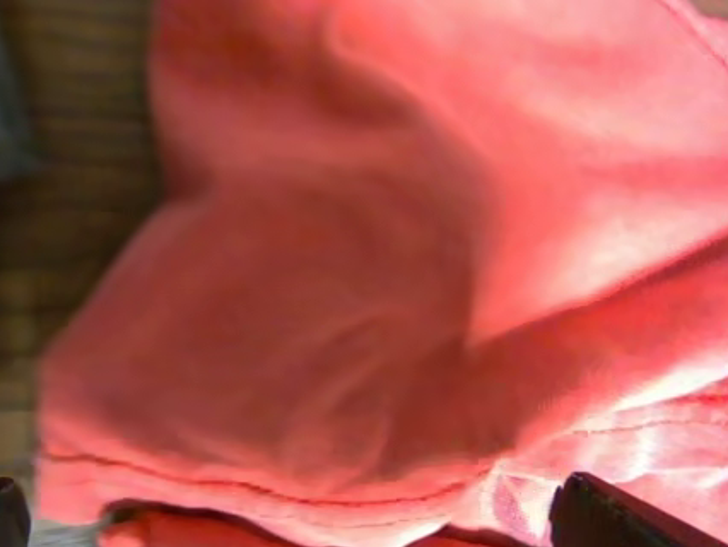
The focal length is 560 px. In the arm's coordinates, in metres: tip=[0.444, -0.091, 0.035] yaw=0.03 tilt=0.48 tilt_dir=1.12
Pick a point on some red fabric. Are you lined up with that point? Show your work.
Red fabric: at (467, 289)
Where the gripper would land: (257, 456)
Offset right in the picture: about 0.053 m
Offset up in the picture: about 0.037 m
Picture right, in the arm's axes = (cos(yaw), sin(yaw)) = (cos(0.03), sin(0.03)) = (1.000, 0.030)
Picture up, in the arm's axes = (-sin(yaw), cos(yaw)) = (-0.030, 1.000)
Move = offset right * picture right + offset up * picture up = 0.053 * (1.000, 0.030) + 0.037 * (-0.030, 1.000) = (0.052, 0.039) m
New position = tip + move = (0.444, -0.091) + (0.052, 0.039) = (0.496, -0.052) m
Distance to move = sqrt(0.052^2 + 0.039^2) = 0.065 m
Lined up (within 0.02 m)? 0.065 >= 0.02, so no
